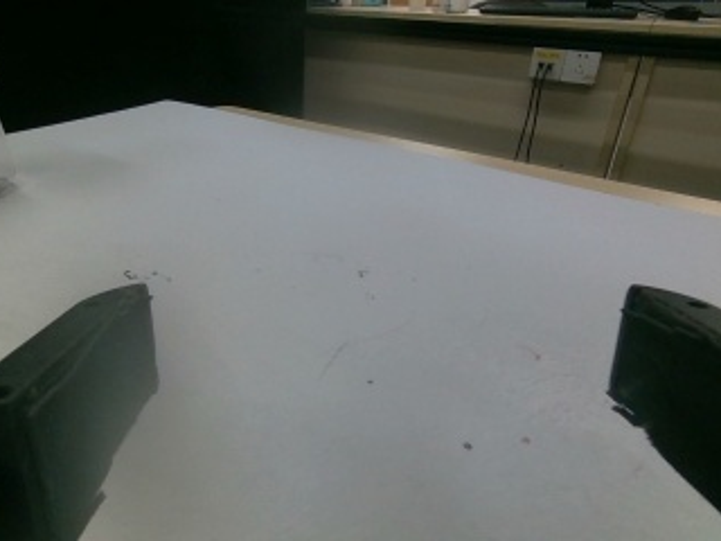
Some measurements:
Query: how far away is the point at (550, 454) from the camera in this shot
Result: 17.5 cm
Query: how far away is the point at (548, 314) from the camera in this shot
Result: 24.9 cm
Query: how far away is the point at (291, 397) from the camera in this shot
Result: 19.4 cm
